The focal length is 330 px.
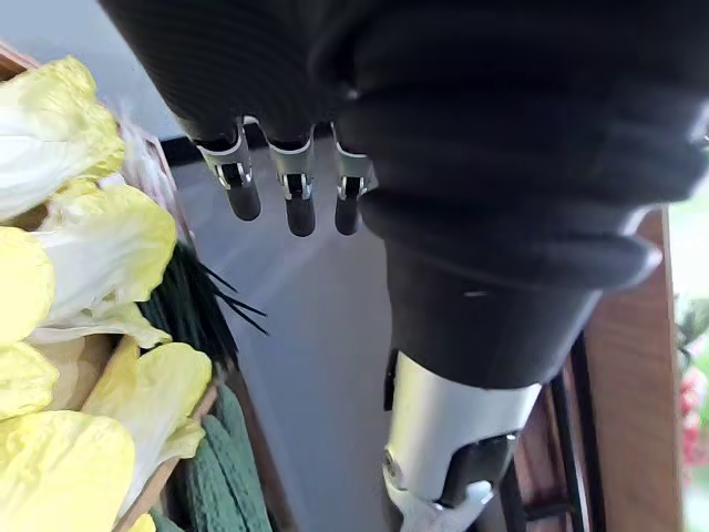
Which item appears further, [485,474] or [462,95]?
[485,474]

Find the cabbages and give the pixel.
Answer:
[67,278]

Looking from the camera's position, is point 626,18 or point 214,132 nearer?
point 626,18

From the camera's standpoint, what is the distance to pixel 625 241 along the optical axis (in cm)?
6.0

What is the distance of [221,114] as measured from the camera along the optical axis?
0.09 m

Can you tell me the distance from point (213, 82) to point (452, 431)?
98mm

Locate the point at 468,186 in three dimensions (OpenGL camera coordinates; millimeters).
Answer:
(18, 16, -59)

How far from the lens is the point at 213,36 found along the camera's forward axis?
0.216ft

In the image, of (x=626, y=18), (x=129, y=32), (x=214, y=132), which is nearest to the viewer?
(x=626, y=18)

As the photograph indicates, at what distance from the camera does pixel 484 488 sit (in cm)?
7.9

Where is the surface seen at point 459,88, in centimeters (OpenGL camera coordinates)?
(1.5, 2.9, -5.2)

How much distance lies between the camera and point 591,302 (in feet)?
0.22

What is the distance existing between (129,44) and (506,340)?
0.334 feet

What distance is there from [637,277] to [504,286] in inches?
1.02

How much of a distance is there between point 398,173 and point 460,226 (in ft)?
0.05

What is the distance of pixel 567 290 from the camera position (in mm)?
63

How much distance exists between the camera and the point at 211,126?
0.10 m

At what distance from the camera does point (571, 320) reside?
68mm
